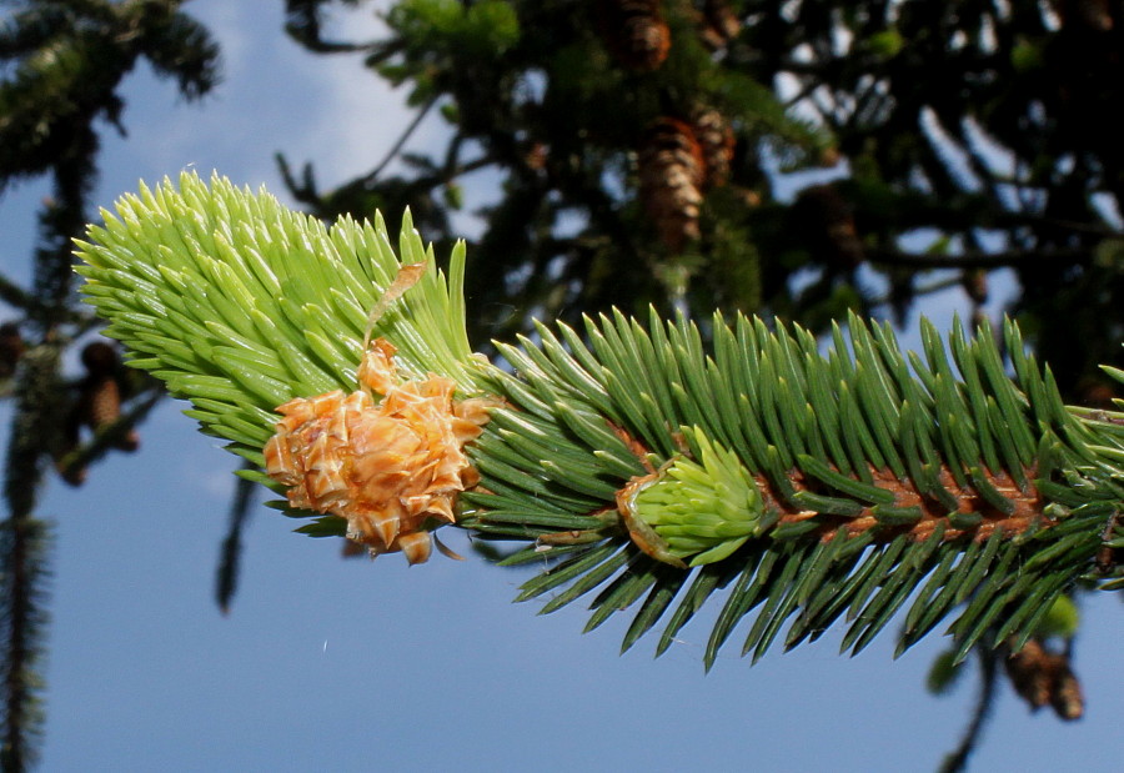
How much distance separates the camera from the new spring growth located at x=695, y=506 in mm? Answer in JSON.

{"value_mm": 168}

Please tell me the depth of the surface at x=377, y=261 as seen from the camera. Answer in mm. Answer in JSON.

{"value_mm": 193}

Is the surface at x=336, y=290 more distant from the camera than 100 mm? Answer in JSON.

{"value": true}

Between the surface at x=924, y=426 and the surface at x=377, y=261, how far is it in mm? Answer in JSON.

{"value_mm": 74}

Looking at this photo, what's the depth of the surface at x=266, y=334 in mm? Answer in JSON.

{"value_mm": 183}

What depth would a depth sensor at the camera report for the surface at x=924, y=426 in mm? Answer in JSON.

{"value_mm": 179}

